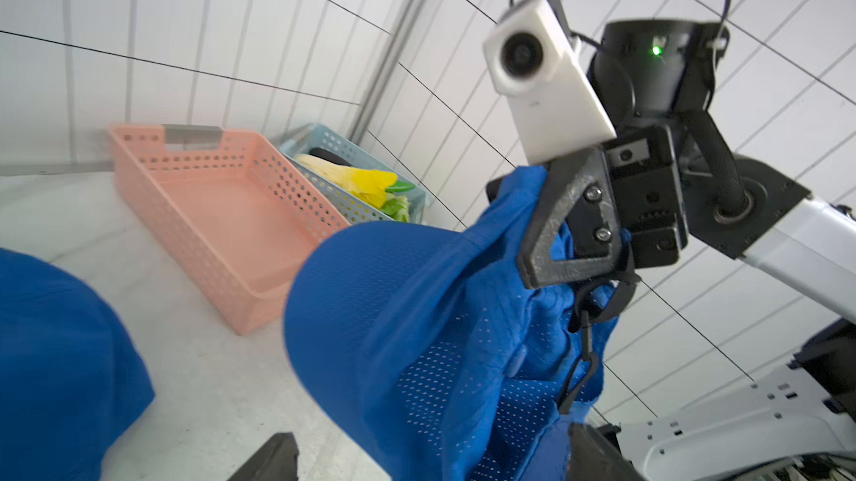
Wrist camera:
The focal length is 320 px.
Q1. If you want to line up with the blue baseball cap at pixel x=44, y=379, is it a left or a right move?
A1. Left.

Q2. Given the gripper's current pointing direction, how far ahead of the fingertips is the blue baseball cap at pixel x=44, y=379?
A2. 10.0 centimeters.

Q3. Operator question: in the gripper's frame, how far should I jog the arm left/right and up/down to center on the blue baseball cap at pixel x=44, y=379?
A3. Left: 25.5 centimeters, then down: 7.9 centimeters.

